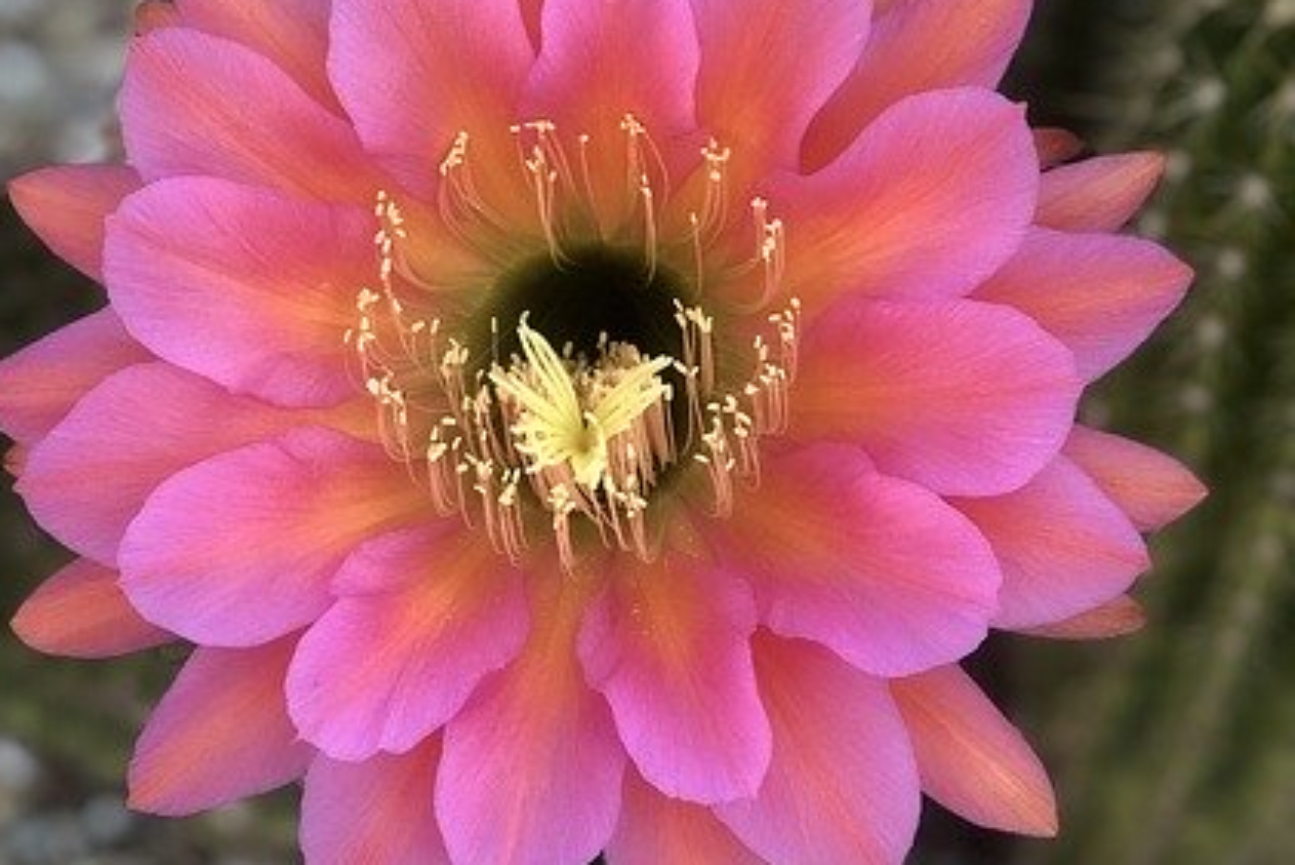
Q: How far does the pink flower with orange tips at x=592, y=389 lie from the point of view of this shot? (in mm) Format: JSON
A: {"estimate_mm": 439}
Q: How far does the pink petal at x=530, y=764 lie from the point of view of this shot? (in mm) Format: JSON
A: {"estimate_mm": 416}
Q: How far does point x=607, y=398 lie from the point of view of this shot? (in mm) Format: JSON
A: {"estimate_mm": 433}
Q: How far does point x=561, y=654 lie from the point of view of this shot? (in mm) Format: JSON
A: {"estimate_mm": 427}
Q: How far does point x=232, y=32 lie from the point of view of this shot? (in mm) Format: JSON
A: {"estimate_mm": 425}
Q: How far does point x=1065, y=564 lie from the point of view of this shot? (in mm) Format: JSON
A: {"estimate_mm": 412}
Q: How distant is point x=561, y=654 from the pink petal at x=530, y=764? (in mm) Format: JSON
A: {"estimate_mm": 16}
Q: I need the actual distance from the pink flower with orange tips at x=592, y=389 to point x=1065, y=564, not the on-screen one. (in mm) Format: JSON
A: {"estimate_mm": 60}
